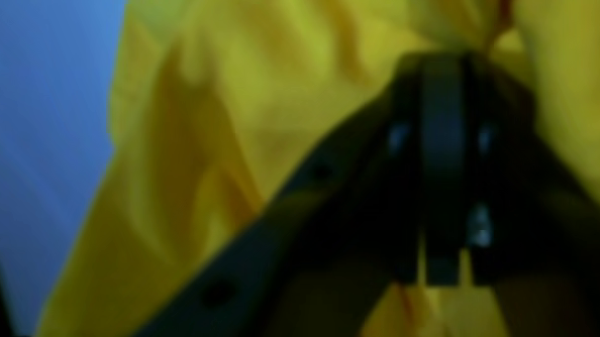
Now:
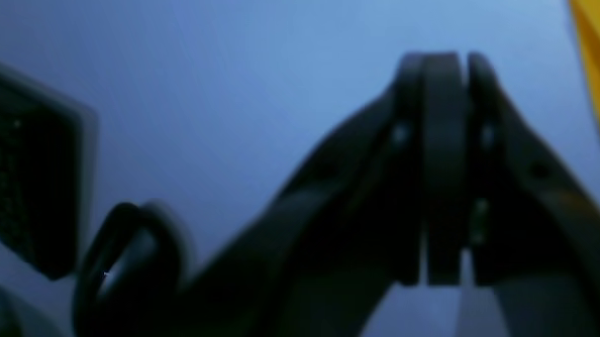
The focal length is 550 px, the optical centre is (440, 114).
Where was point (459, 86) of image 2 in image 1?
on the gripper
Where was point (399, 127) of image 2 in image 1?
on the gripper
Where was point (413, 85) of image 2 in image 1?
on the gripper
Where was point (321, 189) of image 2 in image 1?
on the gripper
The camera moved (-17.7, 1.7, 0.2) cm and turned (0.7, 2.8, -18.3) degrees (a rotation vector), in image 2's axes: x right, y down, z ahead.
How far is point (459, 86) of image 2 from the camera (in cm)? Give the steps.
In image 1: it moves with the camera, so can't triangulate
Depth ~ 10.6 cm
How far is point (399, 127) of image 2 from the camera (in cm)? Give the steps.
In image 1: it moves with the camera, so can't triangulate
Depth ~ 9.8 cm
